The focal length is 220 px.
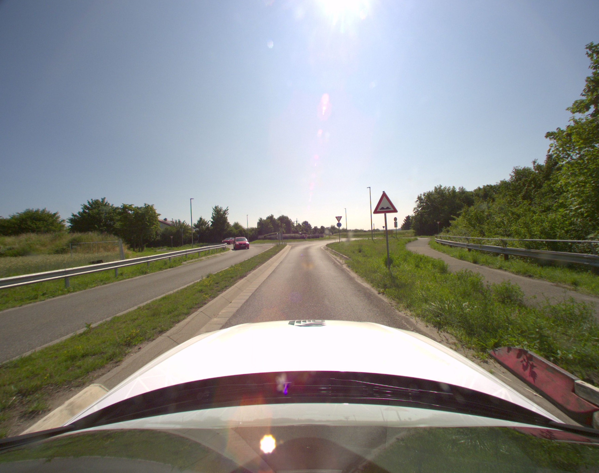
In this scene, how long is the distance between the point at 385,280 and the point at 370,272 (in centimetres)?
131

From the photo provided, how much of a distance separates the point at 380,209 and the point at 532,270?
511 cm

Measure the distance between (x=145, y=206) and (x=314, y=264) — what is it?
41.5 meters

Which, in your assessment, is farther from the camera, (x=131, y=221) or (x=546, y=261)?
(x=131, y=221)

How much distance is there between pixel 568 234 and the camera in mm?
7599

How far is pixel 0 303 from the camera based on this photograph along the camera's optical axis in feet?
17.9

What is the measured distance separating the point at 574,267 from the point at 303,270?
25.6 feet

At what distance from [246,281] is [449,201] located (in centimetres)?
6651

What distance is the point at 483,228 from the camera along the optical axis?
15717mm

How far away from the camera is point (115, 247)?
28.3 m

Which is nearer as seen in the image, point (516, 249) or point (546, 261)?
point (546, 261)

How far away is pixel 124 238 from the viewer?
134ft

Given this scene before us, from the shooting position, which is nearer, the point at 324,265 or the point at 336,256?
the point at 324,265

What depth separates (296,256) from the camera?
574 inches

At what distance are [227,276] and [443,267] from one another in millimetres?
6364

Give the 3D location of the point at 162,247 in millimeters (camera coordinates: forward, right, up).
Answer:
(60645, -38156, -3187)

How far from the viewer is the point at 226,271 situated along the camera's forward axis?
23.6 feet

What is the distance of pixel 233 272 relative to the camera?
6863mm

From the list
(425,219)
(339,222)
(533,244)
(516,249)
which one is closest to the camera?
(533,244)

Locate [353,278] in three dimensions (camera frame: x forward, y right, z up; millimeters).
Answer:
(6409, 1413, -1232)

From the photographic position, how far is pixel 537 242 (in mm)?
8480

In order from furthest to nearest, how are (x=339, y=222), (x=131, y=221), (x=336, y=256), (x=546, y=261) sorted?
(x=131, y=221) → (x=339, y=222) → (x=336, y=256) → (x=546, y=261)

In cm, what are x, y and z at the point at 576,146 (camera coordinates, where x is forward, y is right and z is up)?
(771, 940, 303)
